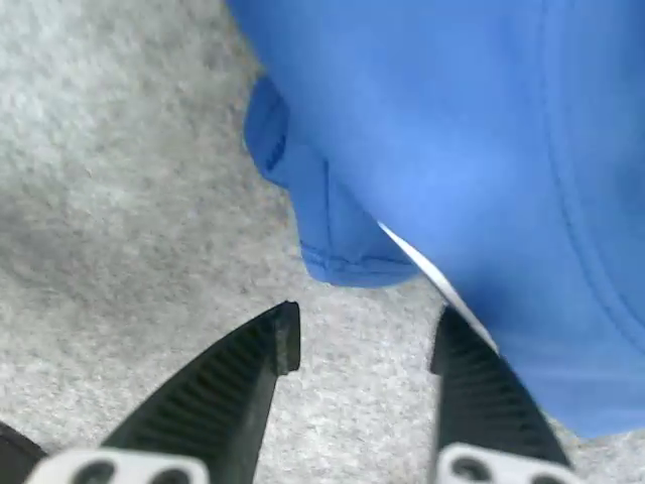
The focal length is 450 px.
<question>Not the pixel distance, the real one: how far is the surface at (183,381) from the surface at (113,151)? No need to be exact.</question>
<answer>8 centimeters.</answer>
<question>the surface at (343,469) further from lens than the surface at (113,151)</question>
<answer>Yes.</answer>
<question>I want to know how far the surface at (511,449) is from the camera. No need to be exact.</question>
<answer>8 centimeters.</answer>
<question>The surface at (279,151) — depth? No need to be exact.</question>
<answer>13 centimeters.</answer>
